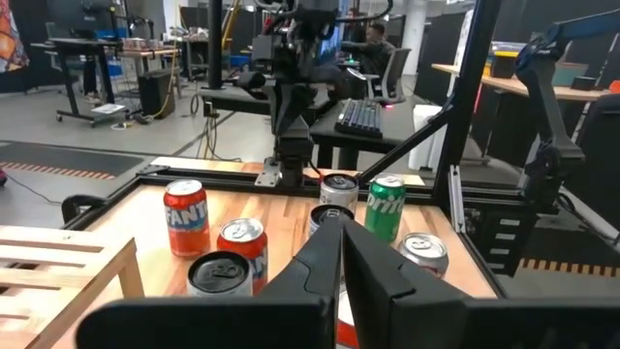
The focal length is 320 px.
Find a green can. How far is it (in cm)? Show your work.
Pixel: (386, 195)
Edges: (367, 204), (402, 211)
Size in pixels = sqrt((402 - 367)^2 + (211 - 204)^2) = 36 px
True size ≈ 6.3 cm
Depth = focal length * true size / size in pixels = 320 * 6.3 / 36 = 56.0 cm
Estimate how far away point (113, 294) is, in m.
0.443
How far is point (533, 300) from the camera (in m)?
0.035
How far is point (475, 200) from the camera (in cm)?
76.3
